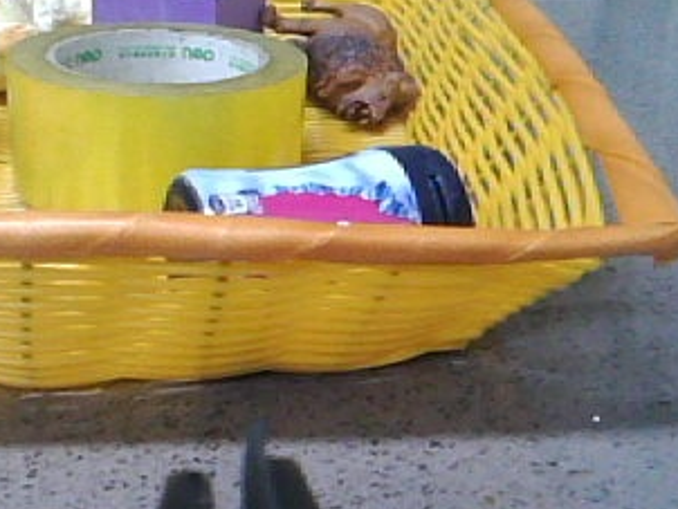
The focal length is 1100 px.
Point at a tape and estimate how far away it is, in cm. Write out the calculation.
Location: (120, 108)
Opposite edges: (10, 117), (301, 117)
Apparent span = 301 - 10 = 291 px
Physical span ~ 10.3 cm
Distance = focal length * physical span / apparent span = 1100 * 10.3 / 291 = 38.9 cm
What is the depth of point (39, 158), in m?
0.384
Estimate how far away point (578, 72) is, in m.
0.338
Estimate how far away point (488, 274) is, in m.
0.260
